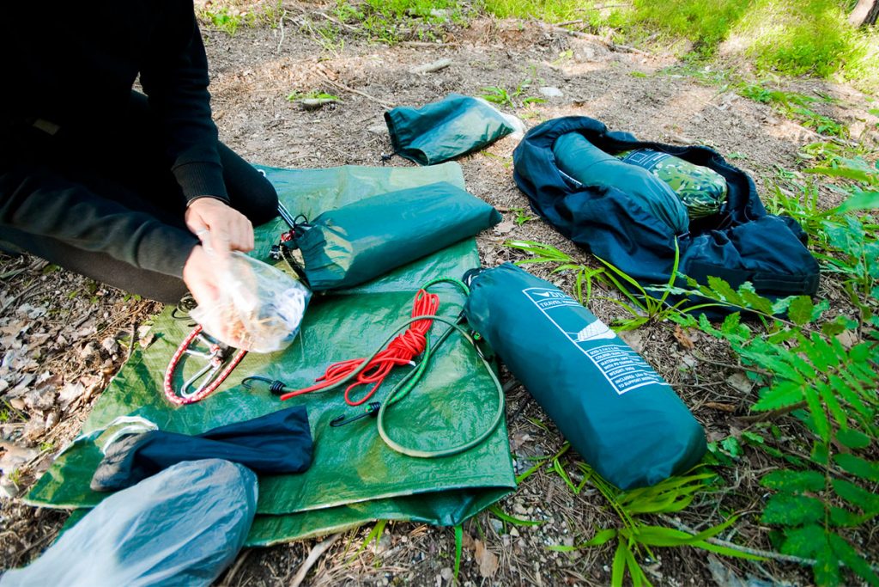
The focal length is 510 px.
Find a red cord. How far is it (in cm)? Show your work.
Pixel: (382, 358)
Opposite edges: (282, 399), (439, 307)
Span in pixels = √((439 - 282)² + (399 - 307)²) = 182 px
True span ≈ 32.0 cm
Depth = focal length × true span / span in pixels = 510 × 32.0 / 182 = 89.7 cm
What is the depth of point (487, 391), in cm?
85.3
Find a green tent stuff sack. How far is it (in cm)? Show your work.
Pixel: (585, 379)
Opposite edges: (471, 272), (684, 471)
Span in pixels = √((684 - 471)² + (471 - 272)²) = 291 px
True span ≈ 42.6 cm
Depth = focal length × true span / span in pixels = 510 × 42.6 / 291 = 74.7 cm
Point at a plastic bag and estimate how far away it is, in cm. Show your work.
Pixel: (254, 306)
Opposite edges: (192, 309), (306, 306)
Span in pixels = √((306 - 192)² + (309 - 306)²) = 114 px
True span ≈ 17.4 cm
Depth = focal length × true span / span in pixels = 510 × 17.4 / 114 = 77.8 cm
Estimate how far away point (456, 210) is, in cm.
111.3
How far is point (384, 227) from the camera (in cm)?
104.1
